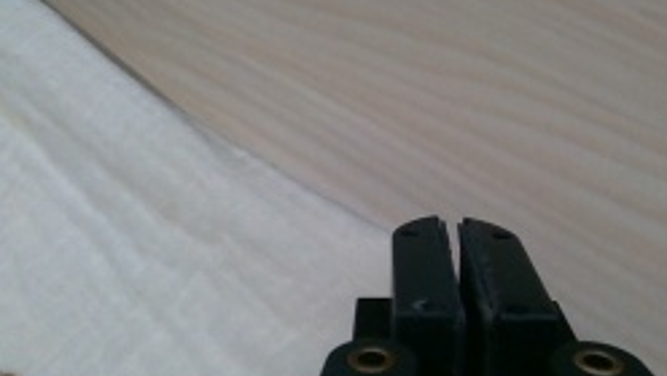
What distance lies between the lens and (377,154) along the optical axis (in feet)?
0.595

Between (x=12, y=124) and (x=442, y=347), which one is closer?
(x=442, y=347)

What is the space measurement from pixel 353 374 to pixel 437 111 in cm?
13.7

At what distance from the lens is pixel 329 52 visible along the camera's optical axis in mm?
213

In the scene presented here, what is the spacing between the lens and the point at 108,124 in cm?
20.0

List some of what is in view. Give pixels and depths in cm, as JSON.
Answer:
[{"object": "cloth", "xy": [25, 235], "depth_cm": 17.5}]

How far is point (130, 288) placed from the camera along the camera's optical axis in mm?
160

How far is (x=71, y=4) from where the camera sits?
24.5 cm

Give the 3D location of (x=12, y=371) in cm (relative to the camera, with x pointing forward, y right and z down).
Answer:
(14.9, -7.8, 4.5)

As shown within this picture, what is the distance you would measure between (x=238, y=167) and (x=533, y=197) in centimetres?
8.9

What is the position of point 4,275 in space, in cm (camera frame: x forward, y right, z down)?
(16.7, -8.9, 2.4)

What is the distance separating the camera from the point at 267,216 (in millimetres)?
171

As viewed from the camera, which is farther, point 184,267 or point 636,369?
point 184,267

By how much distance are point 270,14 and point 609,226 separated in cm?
14.6

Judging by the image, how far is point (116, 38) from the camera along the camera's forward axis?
22.8 centimetres

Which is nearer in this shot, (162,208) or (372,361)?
(372,361)

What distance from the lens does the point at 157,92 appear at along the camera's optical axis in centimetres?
20.8

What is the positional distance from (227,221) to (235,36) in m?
0.084
